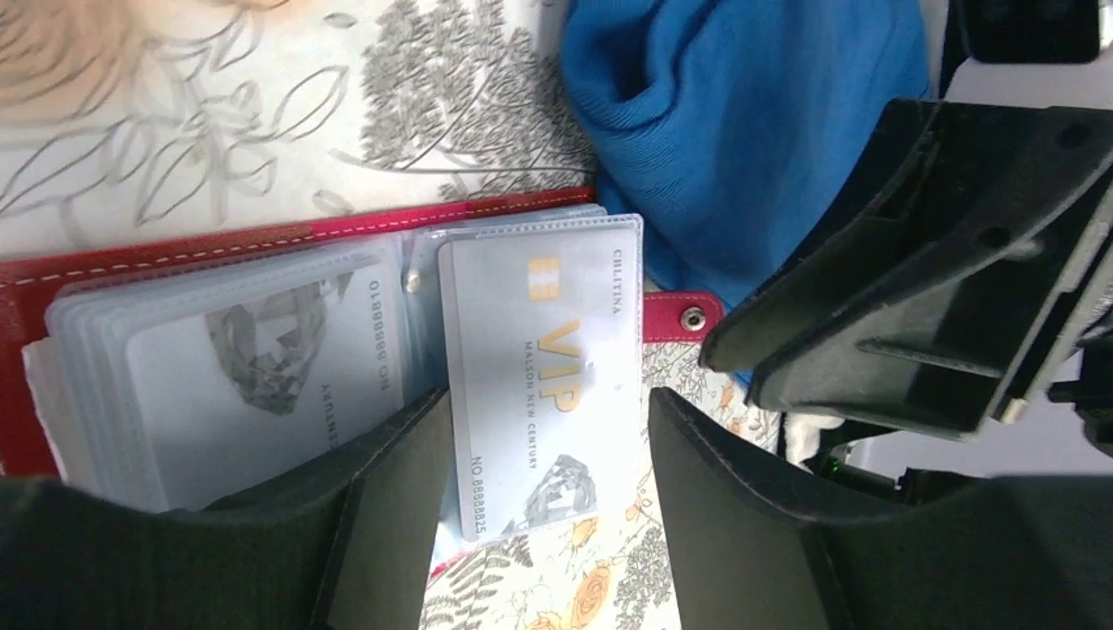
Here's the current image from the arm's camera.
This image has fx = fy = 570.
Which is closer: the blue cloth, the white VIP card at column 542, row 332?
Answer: white VIP card
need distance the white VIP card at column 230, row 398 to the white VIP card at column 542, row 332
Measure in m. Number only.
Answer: 0.077
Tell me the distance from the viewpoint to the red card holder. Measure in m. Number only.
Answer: 0.085
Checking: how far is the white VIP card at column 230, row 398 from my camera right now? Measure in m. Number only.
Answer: 0.099
